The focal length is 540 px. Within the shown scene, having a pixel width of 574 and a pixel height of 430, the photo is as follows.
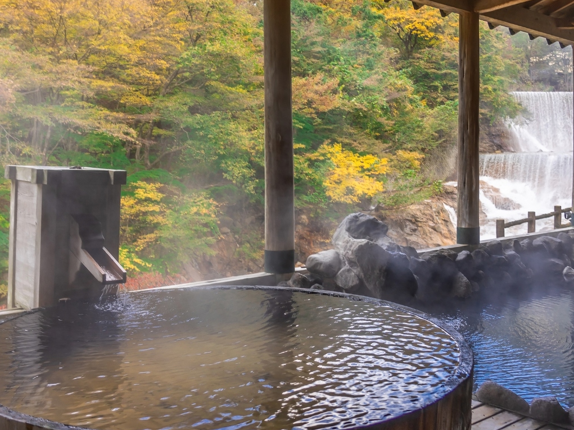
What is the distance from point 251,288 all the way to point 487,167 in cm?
1334

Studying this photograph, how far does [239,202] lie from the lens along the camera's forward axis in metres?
8.46

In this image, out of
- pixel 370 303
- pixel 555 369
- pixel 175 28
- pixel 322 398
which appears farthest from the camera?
pixel 175 28

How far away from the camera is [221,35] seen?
23.4ft

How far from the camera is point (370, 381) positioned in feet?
5.56

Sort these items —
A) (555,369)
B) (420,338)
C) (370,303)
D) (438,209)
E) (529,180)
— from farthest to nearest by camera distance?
1. (529,180)
2. (438,209)
3. (555,369)
4. (370,303)
5. (420,338)

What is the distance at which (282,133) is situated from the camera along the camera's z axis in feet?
13.3

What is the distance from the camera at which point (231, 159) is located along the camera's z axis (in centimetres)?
774

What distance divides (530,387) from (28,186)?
2.92 meters

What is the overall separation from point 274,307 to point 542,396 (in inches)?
57.4

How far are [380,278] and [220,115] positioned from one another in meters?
3.82

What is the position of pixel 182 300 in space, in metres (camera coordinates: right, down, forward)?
(-0.53, 0.44, 2.76)

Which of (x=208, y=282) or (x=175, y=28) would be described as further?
(x=175, y=28)

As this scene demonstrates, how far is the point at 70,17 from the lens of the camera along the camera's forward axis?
6041mm

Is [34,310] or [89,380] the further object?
[34,310]

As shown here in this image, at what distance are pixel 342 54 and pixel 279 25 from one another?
204 inches

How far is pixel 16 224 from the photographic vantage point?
2.87 meters

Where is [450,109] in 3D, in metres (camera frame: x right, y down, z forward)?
(3.12, -2.03, 10.50)

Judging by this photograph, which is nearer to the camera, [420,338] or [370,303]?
[420,338]

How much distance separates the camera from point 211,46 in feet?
22.6

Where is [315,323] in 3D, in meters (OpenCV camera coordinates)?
(0.12, 0.47, 2.35)

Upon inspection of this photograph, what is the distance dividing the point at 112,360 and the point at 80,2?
535cm

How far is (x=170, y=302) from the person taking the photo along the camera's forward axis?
107 inches
